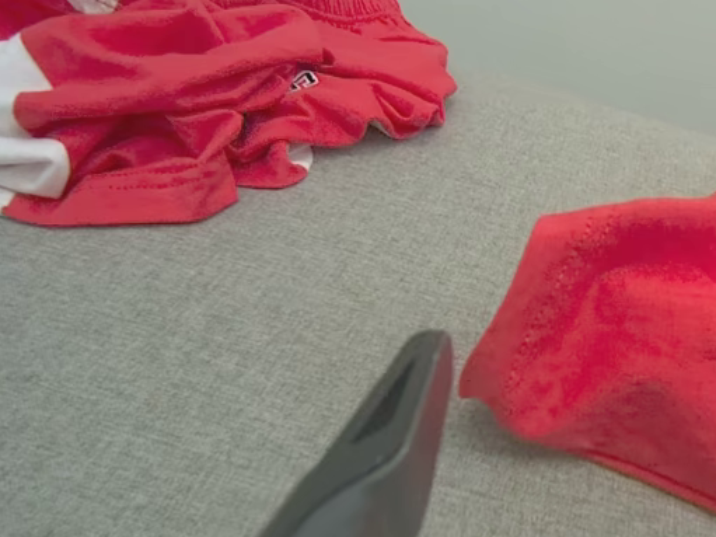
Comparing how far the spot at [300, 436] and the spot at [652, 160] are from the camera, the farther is the spot at [652, 160].
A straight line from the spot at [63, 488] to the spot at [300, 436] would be 53 millimeters long.
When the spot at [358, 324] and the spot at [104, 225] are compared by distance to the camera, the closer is the spot at [358, 324].
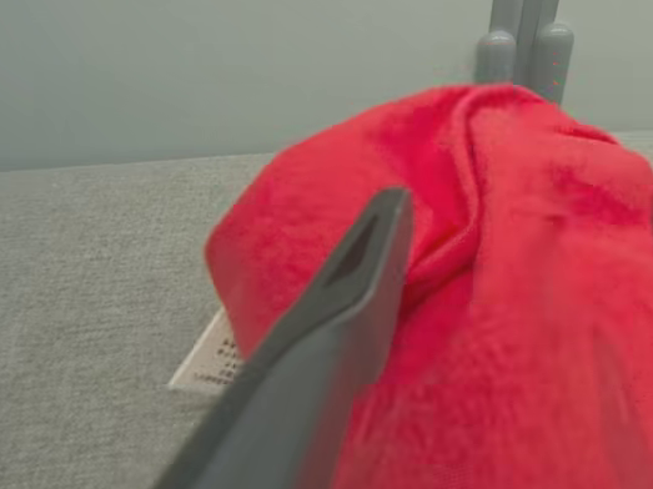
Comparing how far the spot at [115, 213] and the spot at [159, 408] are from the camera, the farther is the spot at [115, 213].
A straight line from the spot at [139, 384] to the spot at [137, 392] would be 2 millimeters long.
